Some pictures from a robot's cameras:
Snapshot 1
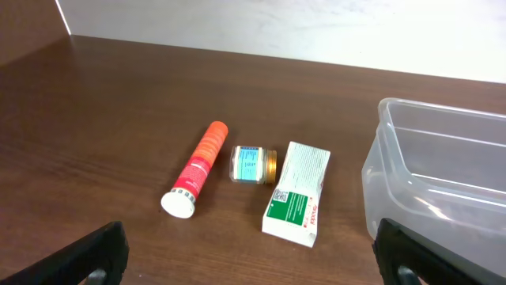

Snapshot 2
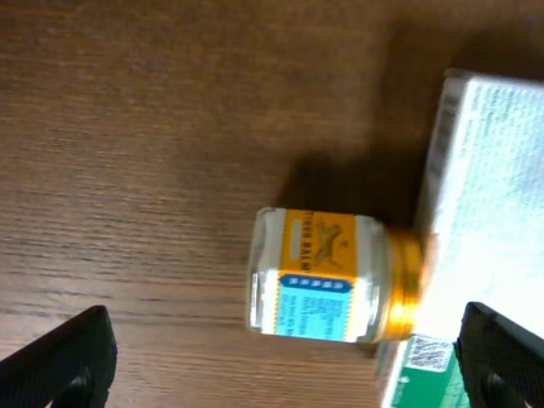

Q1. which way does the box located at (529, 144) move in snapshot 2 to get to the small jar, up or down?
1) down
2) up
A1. 1

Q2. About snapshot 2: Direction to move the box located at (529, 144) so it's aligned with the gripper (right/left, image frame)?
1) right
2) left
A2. 2

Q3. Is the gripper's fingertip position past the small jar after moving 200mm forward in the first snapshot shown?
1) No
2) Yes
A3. 2

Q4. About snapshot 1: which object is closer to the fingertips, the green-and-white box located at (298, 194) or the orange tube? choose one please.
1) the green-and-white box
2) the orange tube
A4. 1

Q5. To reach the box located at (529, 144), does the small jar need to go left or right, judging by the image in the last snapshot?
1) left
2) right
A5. 2

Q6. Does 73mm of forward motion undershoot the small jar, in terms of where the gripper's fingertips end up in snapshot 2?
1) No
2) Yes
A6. 1

